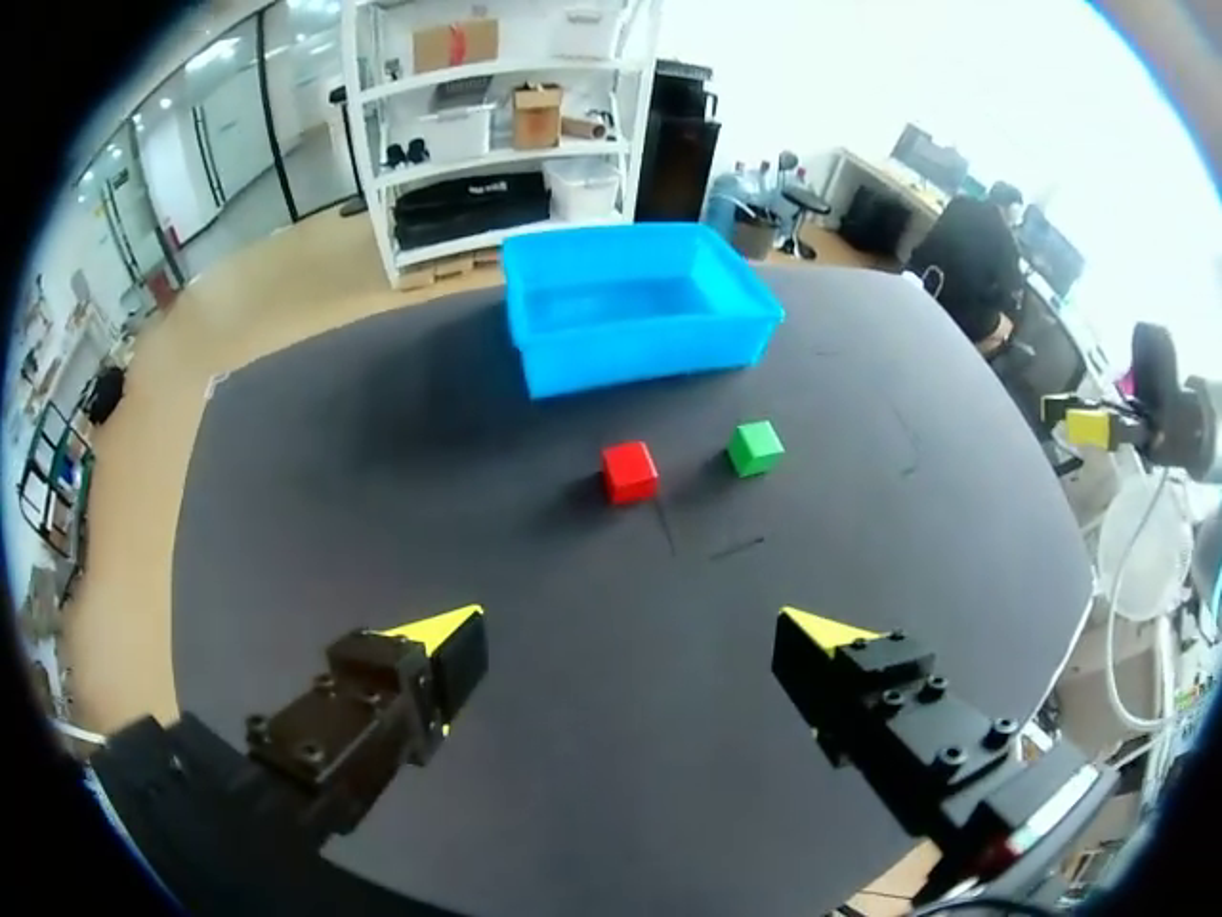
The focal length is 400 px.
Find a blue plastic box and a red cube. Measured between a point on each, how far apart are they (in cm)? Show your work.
Blue plastic box: pixel (640, 352), depth ≈ 31.2 cm
Red cube: pixel (629, 470), depth ≈ 26.9 cm
Offset in the image plane ≈ 9.4 cm
Depth offset = 31.2 − 26.9 = 4.3 cm
Straight-line distance = √(offset in the image plane² + depth offset²) = √(9.4² + 4.3²) = 10.3 cm
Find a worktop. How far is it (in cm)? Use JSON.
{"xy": [380, 499], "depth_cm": 26.6}
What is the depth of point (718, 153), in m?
1.63
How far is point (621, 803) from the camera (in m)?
0.18
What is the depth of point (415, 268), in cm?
149.6
